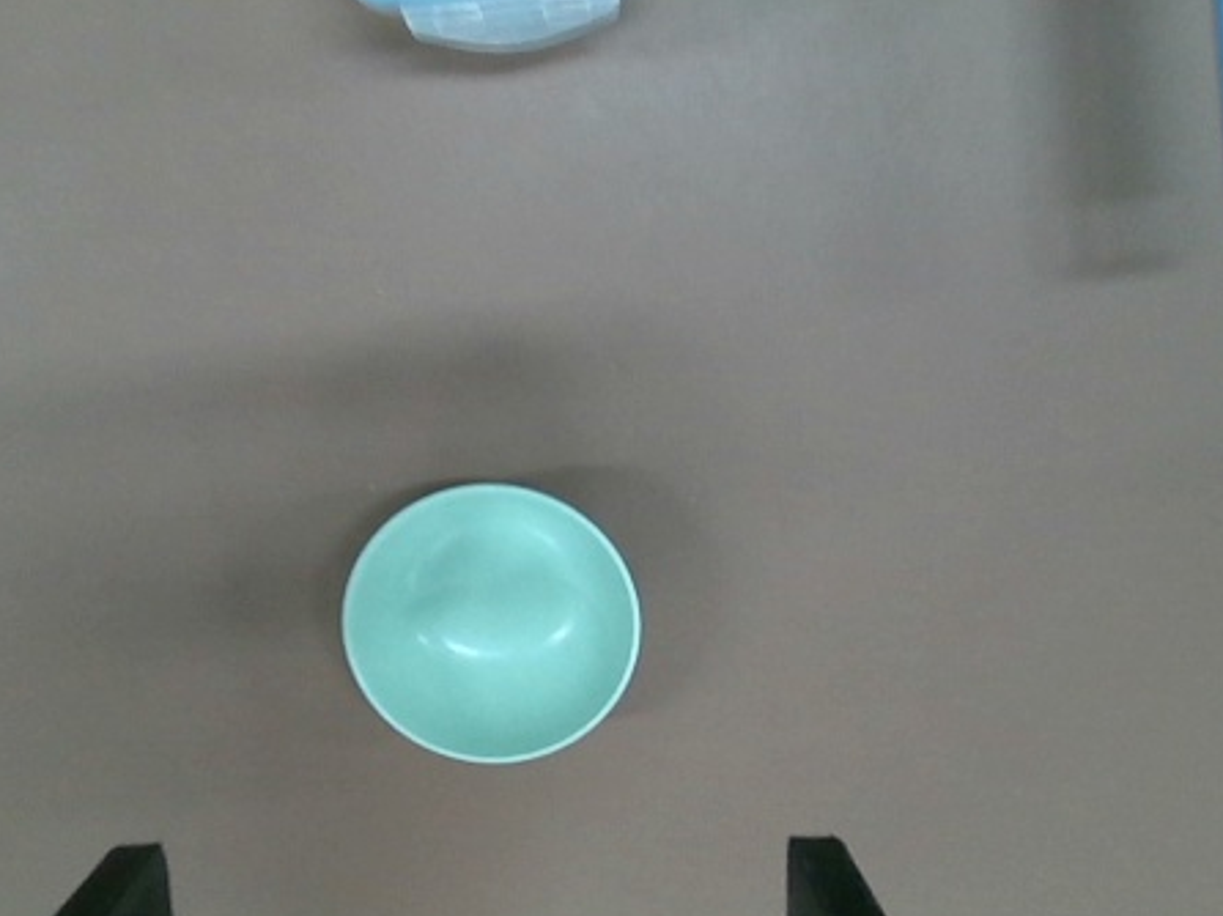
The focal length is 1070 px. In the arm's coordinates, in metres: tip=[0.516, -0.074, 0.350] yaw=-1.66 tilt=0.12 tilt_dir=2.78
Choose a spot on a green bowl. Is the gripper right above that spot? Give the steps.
Green bowl: pixel (492, 623)
Going straight down, the gripper lands at: (543, 427)
Error right in the picture: about -0.026 m
Error up in the picture: about -0.098 m
Picture right, in the arm's axes = (cos(yaw), sin(yaw)) = (cos(-1.66), sin(-1.66)) = (-0.089, -0.996)
Picture up, in the arm's axes = (-sin(yaw), cos(yaw)) = (0.996, -0.089)
Move = error right * picture right + error up * picture up = -0.026 * (-0.089, -0.996) + (-0.098) * (0.996, -0.089) = (-0.095, 0.035) m
New position = tip + move = (0.516, -0.074) + (-0.095, 0.035) = (0.421, -0.039) m
Length of the move = sqrt((-0.095)^2 + 0.035^2) = 0.101 m
Lined up (within 0.02 m)? 0.101 >= 0.02, so no
